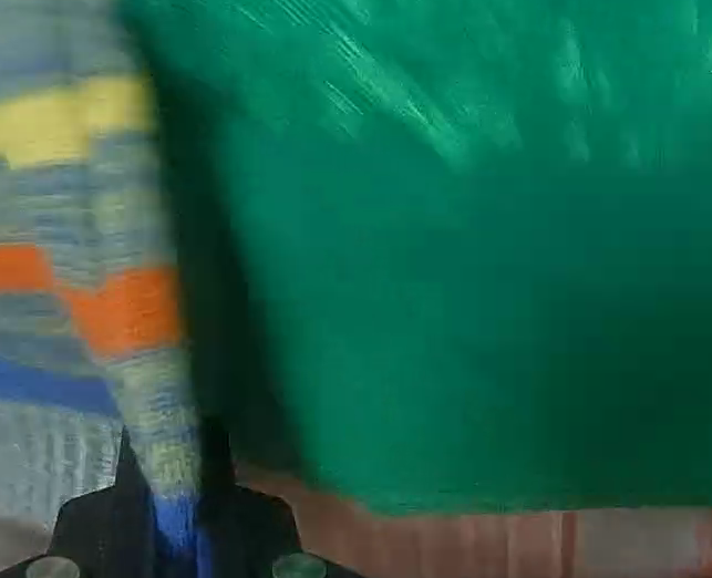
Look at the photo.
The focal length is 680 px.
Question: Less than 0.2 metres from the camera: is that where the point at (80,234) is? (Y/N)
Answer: Y

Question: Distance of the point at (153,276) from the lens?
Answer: Approximately 83 millimetres

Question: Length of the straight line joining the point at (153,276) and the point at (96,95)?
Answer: Approximately 24 millimetres

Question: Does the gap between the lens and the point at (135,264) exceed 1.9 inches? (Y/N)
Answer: Y

